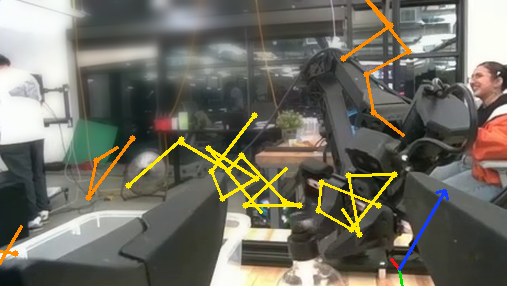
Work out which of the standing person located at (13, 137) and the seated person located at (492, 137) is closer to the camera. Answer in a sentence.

It's the seated person.

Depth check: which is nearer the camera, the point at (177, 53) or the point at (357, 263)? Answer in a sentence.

I'd say the point at (357, 263).

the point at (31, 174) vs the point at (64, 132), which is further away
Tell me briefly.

Looks like the point at (64, 132).

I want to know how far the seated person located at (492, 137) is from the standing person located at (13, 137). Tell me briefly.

Estimated: 11.5 feet.

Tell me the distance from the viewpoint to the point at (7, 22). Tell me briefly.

Estimated at 14.7 feet.

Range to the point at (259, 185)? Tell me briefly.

Approximately 8.5 feet.

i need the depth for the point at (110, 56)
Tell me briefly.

Around 17.2 feet.

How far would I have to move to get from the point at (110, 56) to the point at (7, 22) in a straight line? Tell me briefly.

Approximately 4.0 feet.

